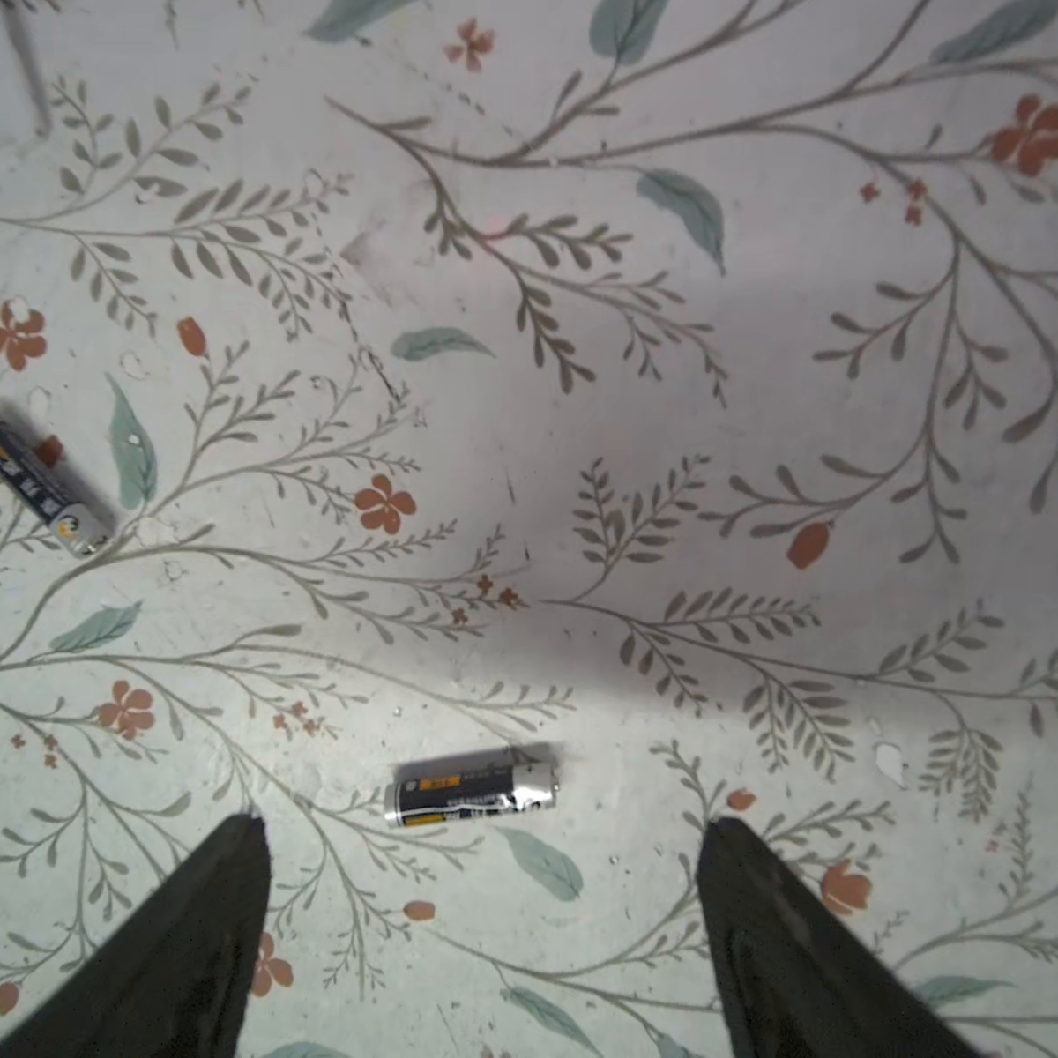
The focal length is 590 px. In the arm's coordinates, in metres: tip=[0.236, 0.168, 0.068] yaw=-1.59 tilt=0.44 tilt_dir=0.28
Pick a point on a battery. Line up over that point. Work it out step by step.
Battery: at (505, 787)
Spot straight below the gripper: (508, 717)
Gap right in the picture ≈ 0.000 m
Gap up in the picture ≈ -0.015 m
Picture right, in the arm's axes = (cos(yaw), sin(yaw)) = (cos(-1.59), sin(-1.59)) = (-0.019, -1.000)
Picture up, in the arm's axes = (-sin(yaw), cos(yaw)) = (1.000, -0.019)
Move = gap right × picture right + gap up × picture up = 0.000 × (-0.019, -1.000) + (-0.015) × (1.000, -0.019) = (-0.015, 0.000) m
Target = tip + move = (0.236, 0.168) + (-0.015, 0.000) = (0.221, 0.168) m
Distance to move = √((-0.015)² + 0.000²) = 0.015 m
Lined up to begin with (within 0.02 m)? 0.015 < 0.02, so yes
